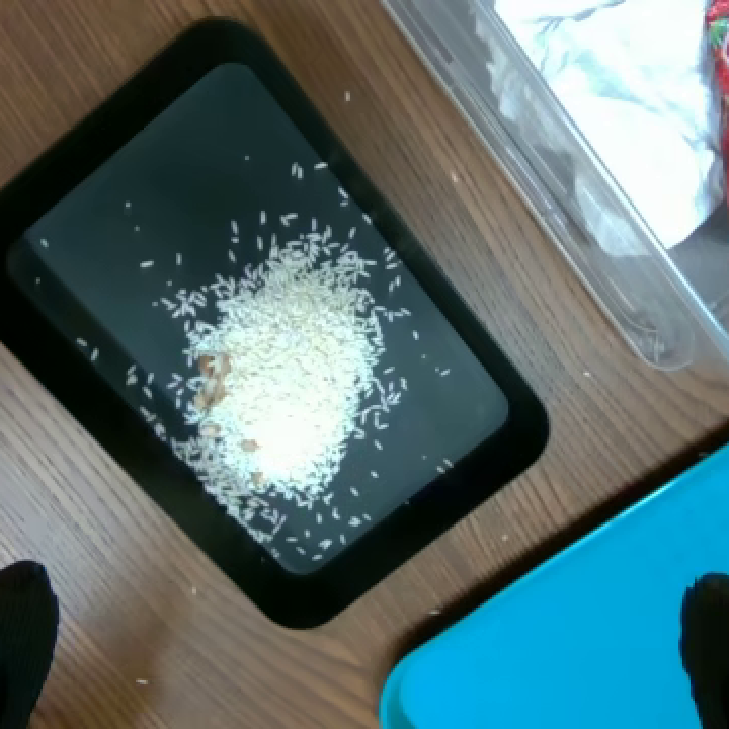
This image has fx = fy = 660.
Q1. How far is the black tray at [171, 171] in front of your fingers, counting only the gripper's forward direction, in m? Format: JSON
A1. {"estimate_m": 0.281}

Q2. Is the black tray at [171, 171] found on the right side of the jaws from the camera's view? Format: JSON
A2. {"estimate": false}

